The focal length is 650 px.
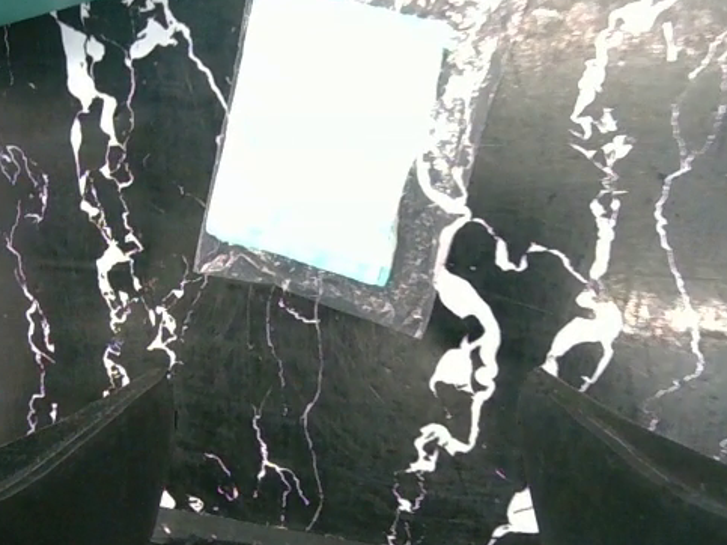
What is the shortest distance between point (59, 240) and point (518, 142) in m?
0.181

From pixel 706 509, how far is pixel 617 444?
1.00 inches

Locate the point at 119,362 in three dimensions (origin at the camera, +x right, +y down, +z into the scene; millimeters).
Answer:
(-101, 37, 266)

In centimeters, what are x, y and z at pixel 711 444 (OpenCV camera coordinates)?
(12.0, 5.9, 22.3)

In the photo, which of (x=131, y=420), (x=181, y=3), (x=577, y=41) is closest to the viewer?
(x=131, y=420)

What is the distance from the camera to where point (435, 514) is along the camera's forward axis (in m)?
0.250

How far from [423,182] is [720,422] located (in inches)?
5.11

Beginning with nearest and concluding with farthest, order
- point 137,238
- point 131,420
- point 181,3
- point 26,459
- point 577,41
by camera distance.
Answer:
point 26,459 → point 131,420 → point 577,41 → point 181,3 → point 137,238

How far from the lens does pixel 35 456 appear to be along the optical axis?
9.1cm

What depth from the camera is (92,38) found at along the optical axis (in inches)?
9.48

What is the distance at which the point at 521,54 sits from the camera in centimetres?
21.2

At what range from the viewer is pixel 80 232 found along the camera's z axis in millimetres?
258

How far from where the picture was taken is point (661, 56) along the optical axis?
203 mm

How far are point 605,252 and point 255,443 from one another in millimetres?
151

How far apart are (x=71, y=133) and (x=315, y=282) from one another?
11.1 cm

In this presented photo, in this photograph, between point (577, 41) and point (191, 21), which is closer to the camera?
point (577, 41)

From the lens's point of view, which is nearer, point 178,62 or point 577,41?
point 577,41

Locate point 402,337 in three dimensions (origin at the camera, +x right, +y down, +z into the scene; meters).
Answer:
(0.014, 0.024, 0.238)

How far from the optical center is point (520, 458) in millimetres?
238

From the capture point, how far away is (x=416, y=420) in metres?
0.244

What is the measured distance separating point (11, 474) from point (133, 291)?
0.181 metres

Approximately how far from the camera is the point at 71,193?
25.5 centimetres

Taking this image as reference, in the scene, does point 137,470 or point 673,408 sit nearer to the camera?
point 137,470
